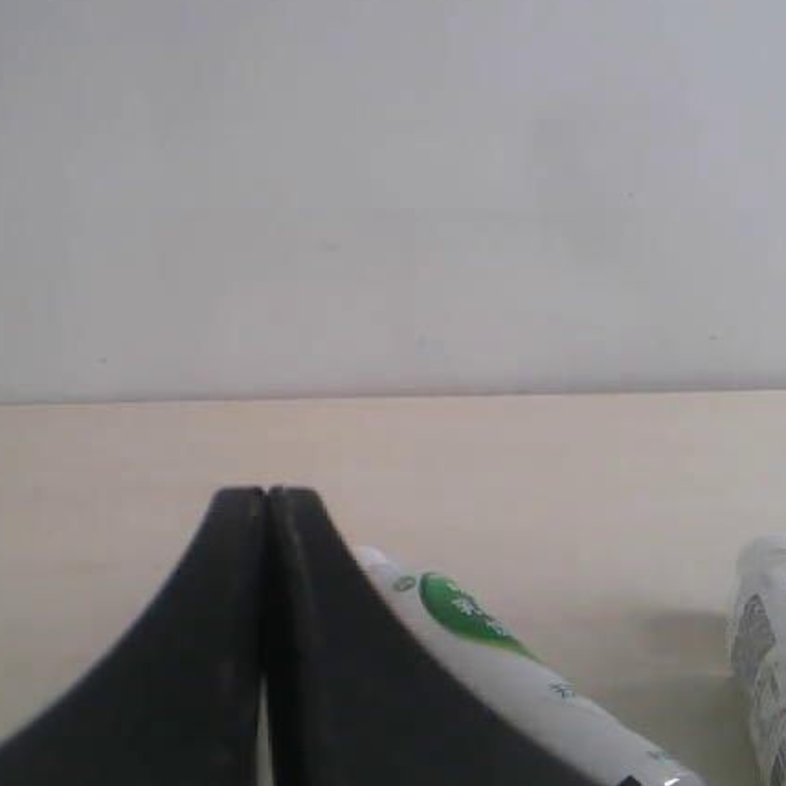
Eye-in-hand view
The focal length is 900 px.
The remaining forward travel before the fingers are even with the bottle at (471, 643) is 19.0 centimetres.
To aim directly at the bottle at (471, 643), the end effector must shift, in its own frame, down.
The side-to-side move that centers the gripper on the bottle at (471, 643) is 8.0 centimetres right.
